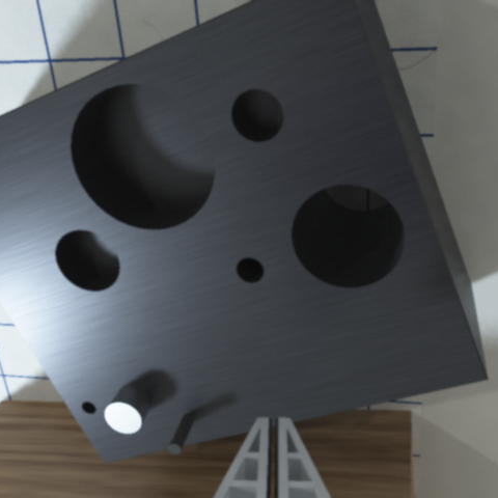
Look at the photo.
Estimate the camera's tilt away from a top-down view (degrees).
29 degrees
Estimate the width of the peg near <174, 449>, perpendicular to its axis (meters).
0.004 m
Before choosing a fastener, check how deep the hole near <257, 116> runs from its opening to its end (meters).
0.012 m
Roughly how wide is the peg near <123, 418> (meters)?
0.013 m
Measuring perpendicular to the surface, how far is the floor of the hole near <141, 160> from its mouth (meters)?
0.016 m
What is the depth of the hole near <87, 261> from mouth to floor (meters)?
0.010 m
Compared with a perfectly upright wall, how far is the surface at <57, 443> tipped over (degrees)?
0 degrees
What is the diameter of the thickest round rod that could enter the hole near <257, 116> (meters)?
0.014 m
